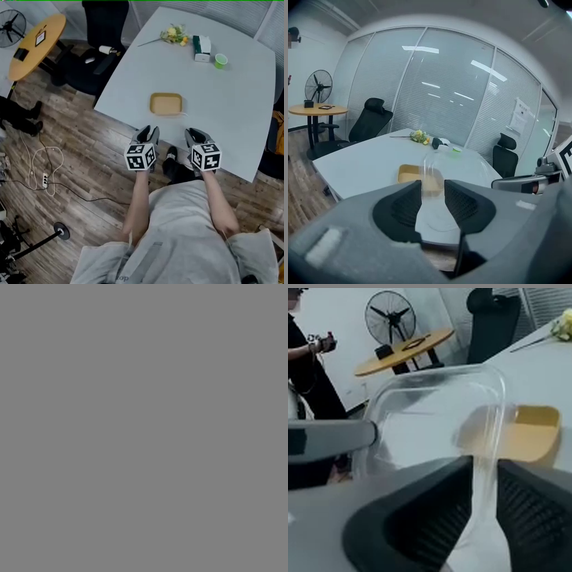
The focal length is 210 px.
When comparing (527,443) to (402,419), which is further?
(527,443)

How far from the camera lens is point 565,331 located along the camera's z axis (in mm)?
471

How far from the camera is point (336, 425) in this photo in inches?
6.59

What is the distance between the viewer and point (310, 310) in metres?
2.497

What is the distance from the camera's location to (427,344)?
1492 millimetres

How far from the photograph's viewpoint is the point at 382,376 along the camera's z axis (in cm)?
301.2

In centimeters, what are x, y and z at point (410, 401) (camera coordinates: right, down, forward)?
(-1.7, -2.4, 18.4)

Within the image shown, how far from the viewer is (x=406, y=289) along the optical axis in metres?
2.424

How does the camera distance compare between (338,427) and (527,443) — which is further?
(527,443)

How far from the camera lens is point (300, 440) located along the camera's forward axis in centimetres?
15.2

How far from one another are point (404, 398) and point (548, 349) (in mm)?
544

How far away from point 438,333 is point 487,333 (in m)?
0.717

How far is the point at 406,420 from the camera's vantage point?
0.183m

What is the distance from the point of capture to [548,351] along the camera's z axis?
20.09 inches

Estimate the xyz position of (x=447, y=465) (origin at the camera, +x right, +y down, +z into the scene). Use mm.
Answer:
(8, 17, 105)

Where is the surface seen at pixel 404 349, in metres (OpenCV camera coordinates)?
(-0.240, -0.659, 1.679)

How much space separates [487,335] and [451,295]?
2.682 feet

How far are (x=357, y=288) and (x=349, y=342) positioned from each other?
0.757m

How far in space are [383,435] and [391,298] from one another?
2.742m

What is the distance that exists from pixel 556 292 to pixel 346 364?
279.5 centimetres
